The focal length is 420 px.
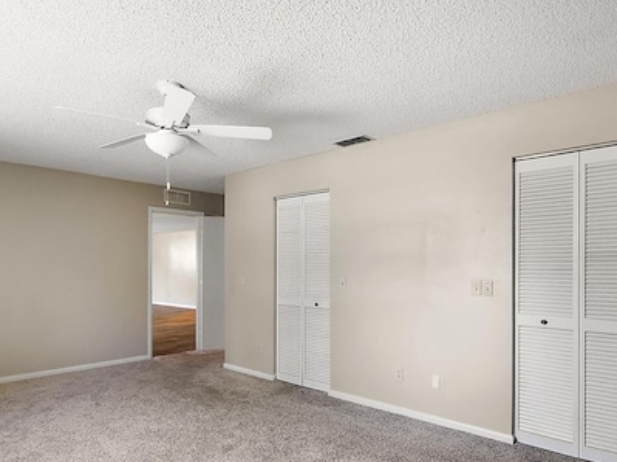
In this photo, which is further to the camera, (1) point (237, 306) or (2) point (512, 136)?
(1) point (237, 306)

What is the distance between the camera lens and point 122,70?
246cm

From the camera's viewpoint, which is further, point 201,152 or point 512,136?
point 201,152

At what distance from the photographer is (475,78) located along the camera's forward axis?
2.88m

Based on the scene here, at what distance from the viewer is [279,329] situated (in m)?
4.76

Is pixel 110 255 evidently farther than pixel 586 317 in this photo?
Yes

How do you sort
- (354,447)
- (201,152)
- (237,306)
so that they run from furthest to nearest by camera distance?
(237,306), (201,152), (354,447)

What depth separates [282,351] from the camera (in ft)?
15.4

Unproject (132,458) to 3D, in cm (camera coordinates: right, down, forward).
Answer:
(-119, 153, 257)

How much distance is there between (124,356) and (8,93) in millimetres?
3684

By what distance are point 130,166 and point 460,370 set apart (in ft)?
12.9

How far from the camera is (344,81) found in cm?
281

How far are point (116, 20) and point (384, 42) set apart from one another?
1349 millimetres

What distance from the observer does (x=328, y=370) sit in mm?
4298

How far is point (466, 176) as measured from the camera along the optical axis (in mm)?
3565

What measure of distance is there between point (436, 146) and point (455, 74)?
97cm

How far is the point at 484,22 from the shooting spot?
7.38 feet

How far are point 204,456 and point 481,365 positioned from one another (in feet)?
7.20

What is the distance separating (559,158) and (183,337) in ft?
19.7

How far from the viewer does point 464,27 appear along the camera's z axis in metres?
2.28

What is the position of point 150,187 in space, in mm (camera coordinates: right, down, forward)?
(-2225, -596, 5718)

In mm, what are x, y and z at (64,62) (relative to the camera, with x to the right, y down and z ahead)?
(-1407, -961, 2344)

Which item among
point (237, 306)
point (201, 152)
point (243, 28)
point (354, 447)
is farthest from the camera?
point (237, 306)
